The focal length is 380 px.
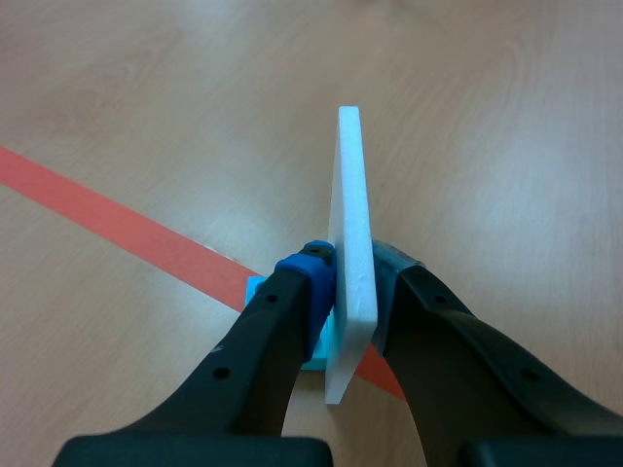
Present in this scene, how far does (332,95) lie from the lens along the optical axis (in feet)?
0.801

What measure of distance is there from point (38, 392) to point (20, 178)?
0.124 metres

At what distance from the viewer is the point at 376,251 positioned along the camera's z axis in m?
0.110

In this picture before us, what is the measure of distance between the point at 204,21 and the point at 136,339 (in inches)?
9.87

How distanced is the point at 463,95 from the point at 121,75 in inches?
9.02

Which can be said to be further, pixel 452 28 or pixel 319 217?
pixel 452 28

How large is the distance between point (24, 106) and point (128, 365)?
0.645ft

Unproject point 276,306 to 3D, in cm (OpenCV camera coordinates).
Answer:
(-0.9, 1.5, 8.8)

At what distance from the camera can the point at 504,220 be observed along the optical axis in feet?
0.626

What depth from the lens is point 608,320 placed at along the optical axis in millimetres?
162

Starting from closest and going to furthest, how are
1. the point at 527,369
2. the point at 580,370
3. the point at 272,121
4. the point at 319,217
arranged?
the point at 527,369 → the point at 580,370 → the point at 319,217 → the point at 272,121

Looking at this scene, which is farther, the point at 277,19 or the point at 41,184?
the point at 277,19

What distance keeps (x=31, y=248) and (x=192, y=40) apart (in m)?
0.186

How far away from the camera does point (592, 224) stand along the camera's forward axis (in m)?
0.189

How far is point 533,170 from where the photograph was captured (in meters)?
0.208

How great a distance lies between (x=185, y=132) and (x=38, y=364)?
0.463 feet

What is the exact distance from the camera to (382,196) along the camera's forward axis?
0.200 metres

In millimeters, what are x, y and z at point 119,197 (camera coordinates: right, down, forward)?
(-104, -24, 202)

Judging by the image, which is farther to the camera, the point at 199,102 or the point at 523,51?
the point at 523,51

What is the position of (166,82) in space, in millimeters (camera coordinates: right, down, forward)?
(-99, -107, 254)

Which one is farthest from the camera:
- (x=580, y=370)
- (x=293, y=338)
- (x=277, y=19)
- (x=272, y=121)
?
(x=277, y=19)

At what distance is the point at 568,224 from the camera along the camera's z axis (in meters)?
0.189

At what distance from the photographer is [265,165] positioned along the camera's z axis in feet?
0.697
